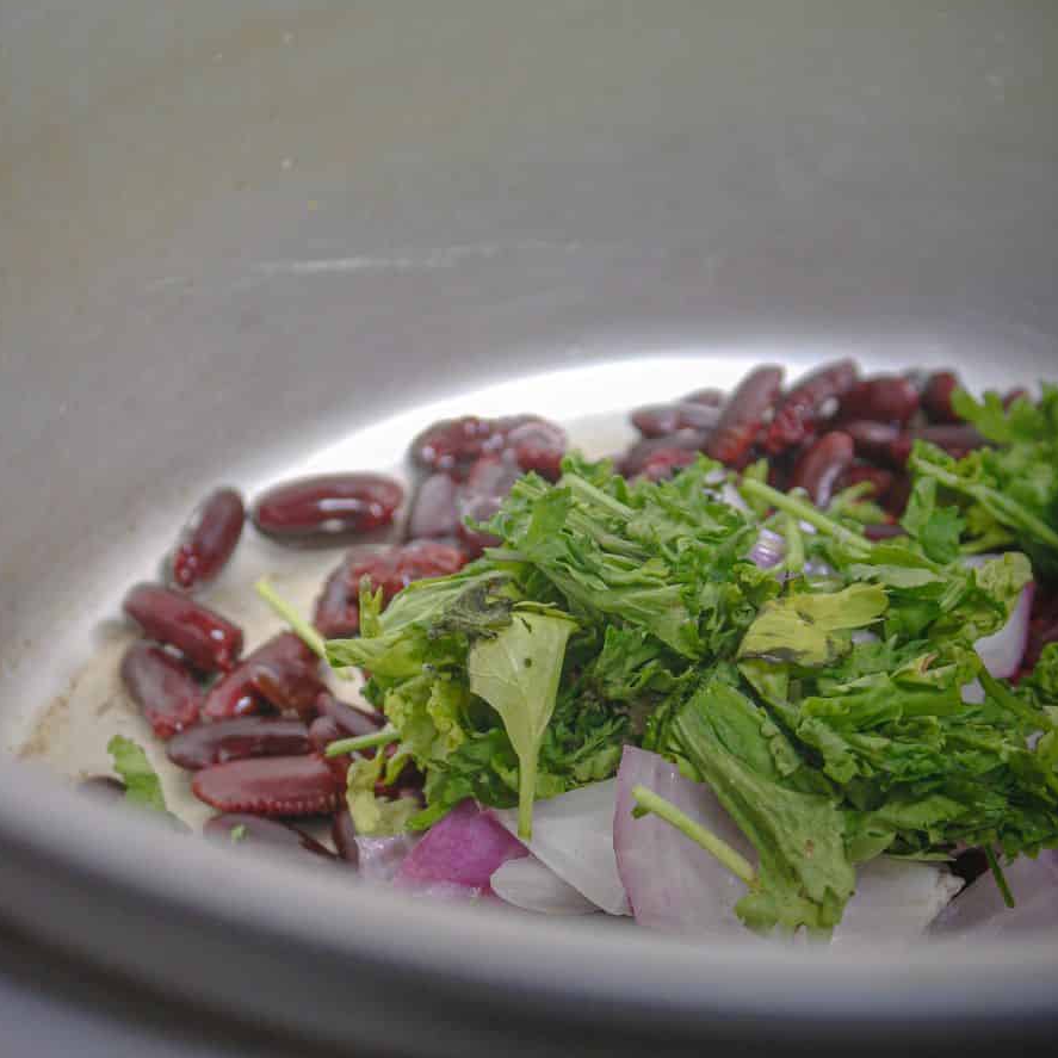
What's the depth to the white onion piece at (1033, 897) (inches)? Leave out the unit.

13.2

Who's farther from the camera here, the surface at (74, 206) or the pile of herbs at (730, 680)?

surface at (74, 206)

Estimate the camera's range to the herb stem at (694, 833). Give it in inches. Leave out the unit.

12.7

